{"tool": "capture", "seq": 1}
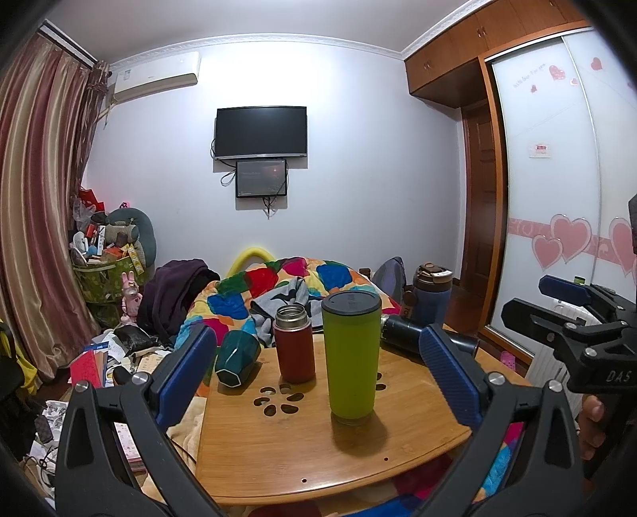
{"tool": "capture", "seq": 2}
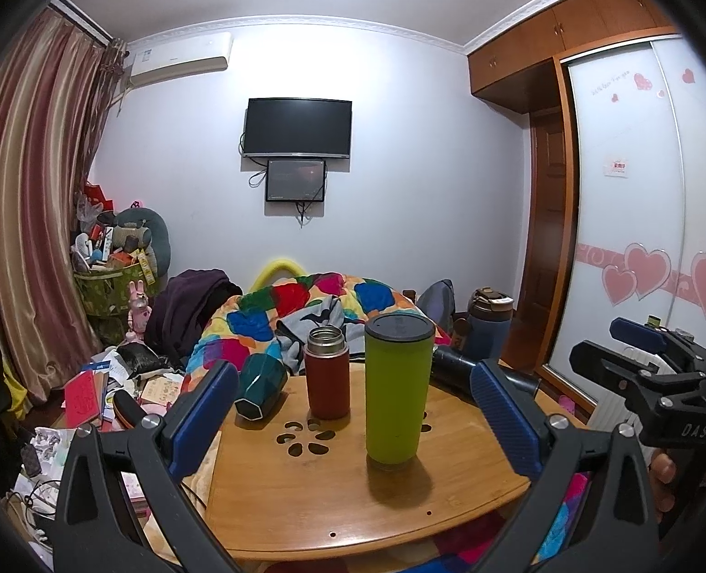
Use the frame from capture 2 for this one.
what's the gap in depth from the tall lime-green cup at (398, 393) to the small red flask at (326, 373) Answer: approx. 0.11 m
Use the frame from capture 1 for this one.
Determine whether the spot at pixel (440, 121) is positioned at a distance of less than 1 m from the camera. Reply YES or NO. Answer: NO
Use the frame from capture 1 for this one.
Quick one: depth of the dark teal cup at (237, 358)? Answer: approx. 0.36 m
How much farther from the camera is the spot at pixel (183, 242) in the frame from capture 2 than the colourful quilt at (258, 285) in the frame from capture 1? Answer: 0.78 m
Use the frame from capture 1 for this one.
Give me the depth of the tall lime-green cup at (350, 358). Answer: approx. 0.25 m
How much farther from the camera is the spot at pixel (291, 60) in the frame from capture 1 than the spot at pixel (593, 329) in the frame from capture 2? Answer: 0.58 m
